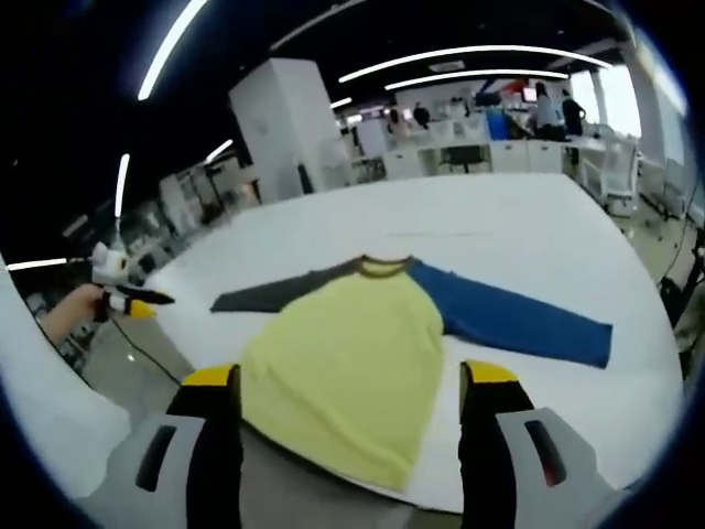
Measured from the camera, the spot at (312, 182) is 289.9 cm away.
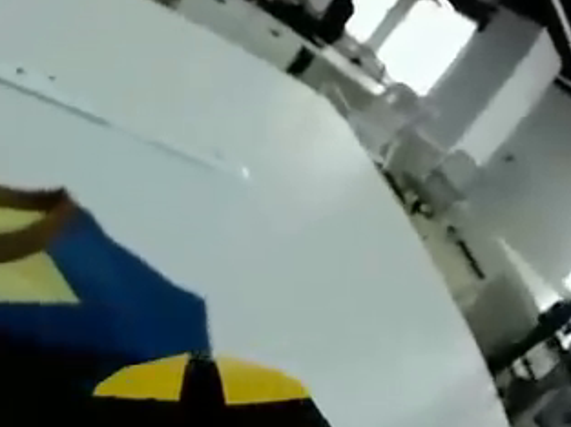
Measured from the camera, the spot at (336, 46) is 426.8 cm away.
